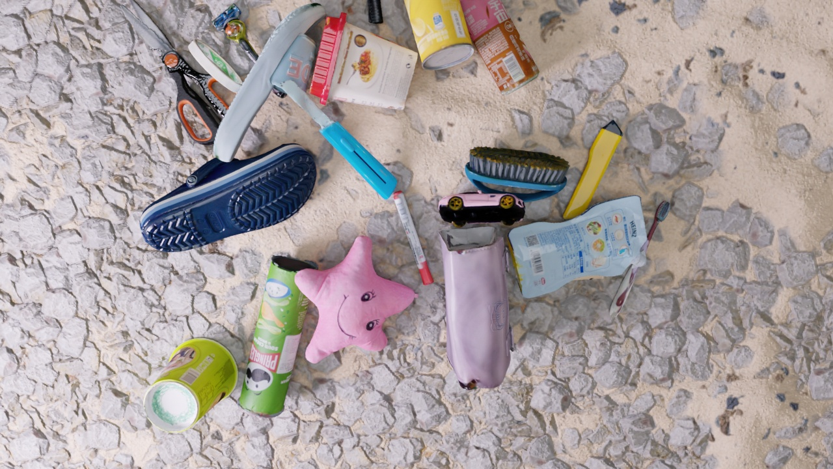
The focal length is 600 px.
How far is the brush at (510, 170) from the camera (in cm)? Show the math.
Edges: (465, 169), (566, 180)
Actual size across the view ~ 14.4 cm
Apparent size = sqrt((566 - 465)**2 + (180 - 169)**2) = 102 px
Depth = focal length * actual size / apparent size = 600 * 14.4 / 102 = 84.7 cm
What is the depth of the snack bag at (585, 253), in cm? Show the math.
Edges: (512, 262), (645, 228)
Actual size across the view ~ 19.3 cm
Apparent size = sqrt((645 - 512)**2 + (262 - 228)**2) = 137 px
Depth = focal length * actual size / apparent size = 600 * 19.3 / 137 = 84.5 cm
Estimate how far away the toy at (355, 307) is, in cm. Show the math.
Edges: (305, 358), (416, 294)
Actual size across the view ~ 18.5 cm
Apparent size = sqrt((416 - 305)**2 + (358 - 294)**2) = 128 px
Depth = focal length * actual size / apparent size = 600 * 18.5 / 128 = 86.7 cm
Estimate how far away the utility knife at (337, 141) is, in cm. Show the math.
Edges: (285, 80), (393, 193)
Actual size across the view ~ 20.9 cm
Apparent size = sqrt((393 - 285)**2 + (193 - 80)**2) = 156 px
Depth = focal length * actual size / apparent size = 600 * 20.9 / 156 = 80.4 cm
